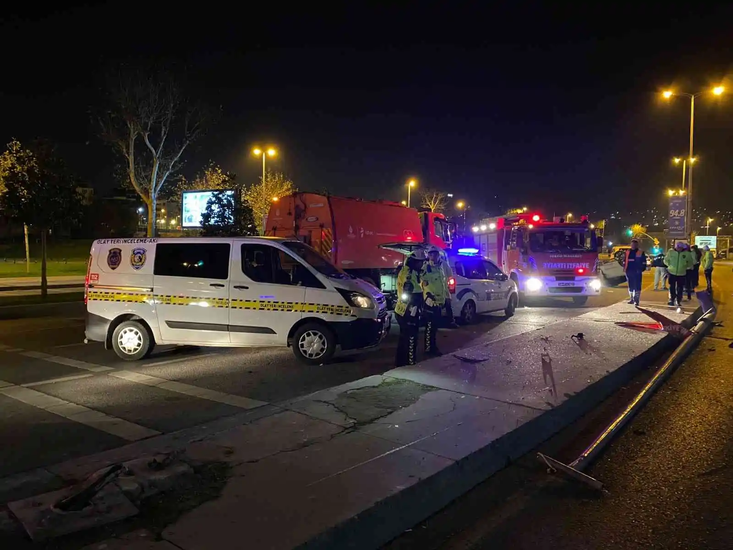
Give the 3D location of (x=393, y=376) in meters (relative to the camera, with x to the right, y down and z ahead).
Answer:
(0.35, 1.29, 7.22)

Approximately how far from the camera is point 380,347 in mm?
10297

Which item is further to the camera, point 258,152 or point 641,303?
point 258,152

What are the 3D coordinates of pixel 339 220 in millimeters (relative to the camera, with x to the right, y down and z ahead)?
(-698, -1401, 14523)

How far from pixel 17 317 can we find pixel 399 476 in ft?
46.6

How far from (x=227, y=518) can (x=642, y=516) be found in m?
2.80

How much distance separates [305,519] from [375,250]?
12619mm

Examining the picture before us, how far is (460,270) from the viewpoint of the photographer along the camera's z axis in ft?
43.9

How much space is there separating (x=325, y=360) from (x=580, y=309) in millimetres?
11049

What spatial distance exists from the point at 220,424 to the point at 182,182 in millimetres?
42612

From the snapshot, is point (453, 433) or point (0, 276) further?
point (0, 276)

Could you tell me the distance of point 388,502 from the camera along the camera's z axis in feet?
12.1

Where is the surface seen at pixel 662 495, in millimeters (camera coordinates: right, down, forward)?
(2229, 1663, 4277)

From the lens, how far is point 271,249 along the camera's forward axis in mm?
8750

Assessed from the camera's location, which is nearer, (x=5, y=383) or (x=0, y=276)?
(x=5, y=383)

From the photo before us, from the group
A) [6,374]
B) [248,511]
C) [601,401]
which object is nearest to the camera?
[248,511]

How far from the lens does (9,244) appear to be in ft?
202

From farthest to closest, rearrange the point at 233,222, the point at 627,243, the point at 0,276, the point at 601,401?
1. the point at 627,243
2. the point at 0,276
3. the point at 233,222
4. the point at 601,401

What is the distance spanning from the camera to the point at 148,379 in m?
7.84

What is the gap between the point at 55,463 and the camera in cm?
480

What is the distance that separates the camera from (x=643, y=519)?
3.88 m

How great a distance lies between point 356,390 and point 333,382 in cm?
118

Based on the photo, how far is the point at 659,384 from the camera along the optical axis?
7.59 metres
